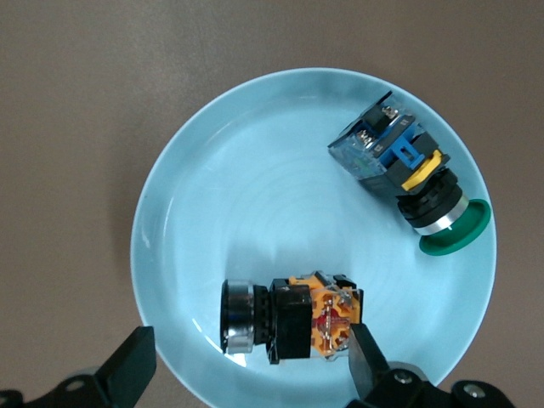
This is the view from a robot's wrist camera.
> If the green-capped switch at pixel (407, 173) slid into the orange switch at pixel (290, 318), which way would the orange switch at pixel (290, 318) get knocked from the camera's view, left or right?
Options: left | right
left
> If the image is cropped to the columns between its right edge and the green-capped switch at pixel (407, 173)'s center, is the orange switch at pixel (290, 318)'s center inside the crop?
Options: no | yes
no
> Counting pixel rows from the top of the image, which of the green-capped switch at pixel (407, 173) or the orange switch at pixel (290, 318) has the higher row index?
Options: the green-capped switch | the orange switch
the orange switch
